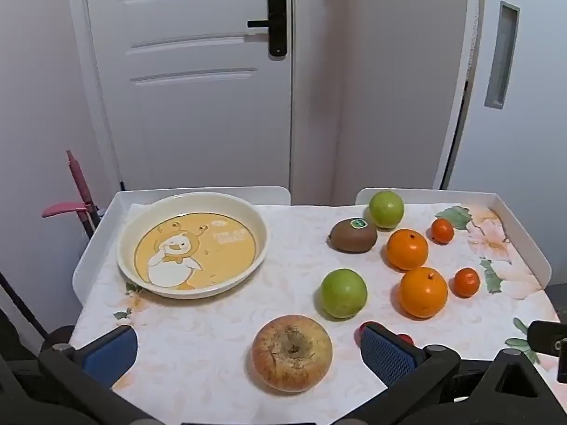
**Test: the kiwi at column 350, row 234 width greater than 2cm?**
yes

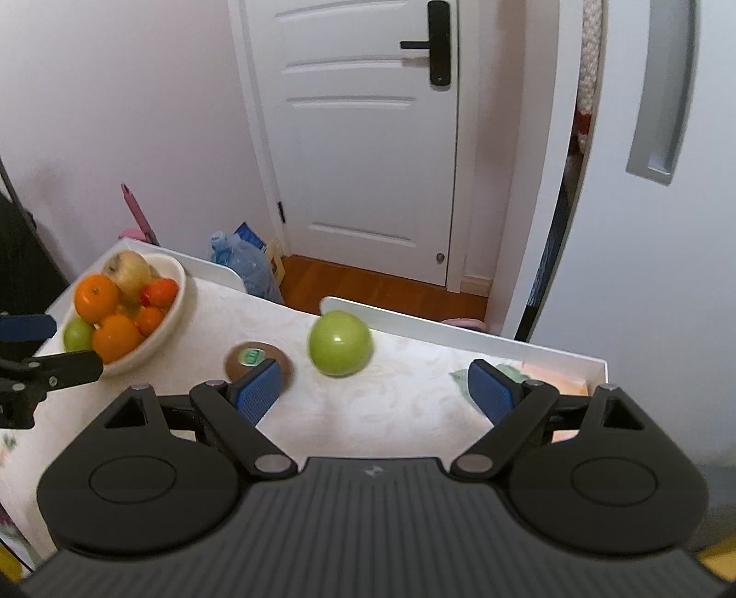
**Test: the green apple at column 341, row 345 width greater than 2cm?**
yes

